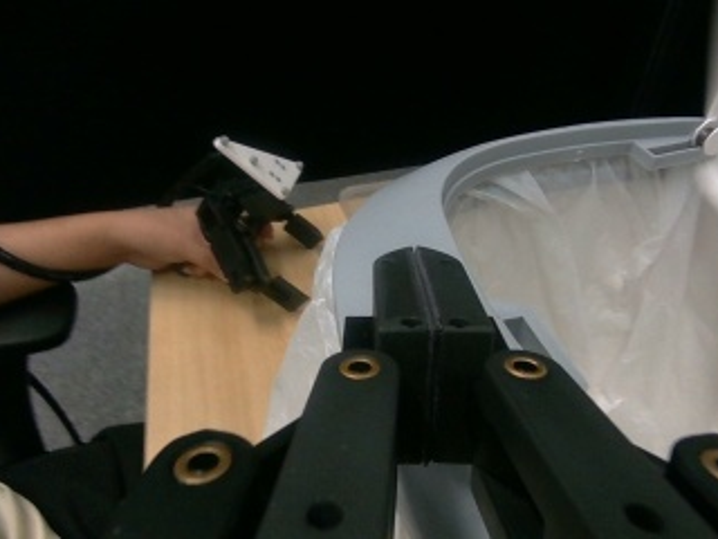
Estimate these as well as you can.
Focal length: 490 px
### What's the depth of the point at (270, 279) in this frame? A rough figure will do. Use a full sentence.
The point at (270, 279) is at a depth of 44 cm.

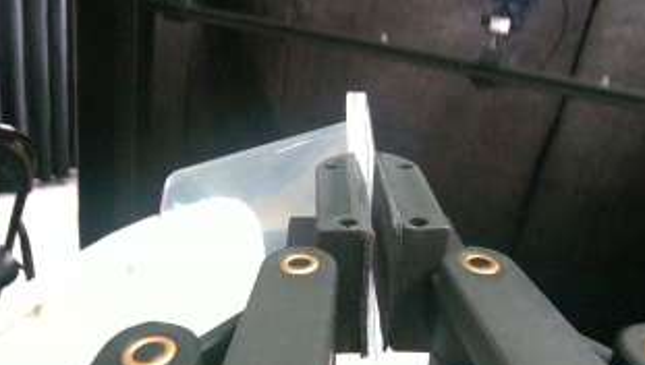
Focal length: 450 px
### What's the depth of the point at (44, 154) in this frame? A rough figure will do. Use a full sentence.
The point at (44, 154) is at a depth of 228 cm.

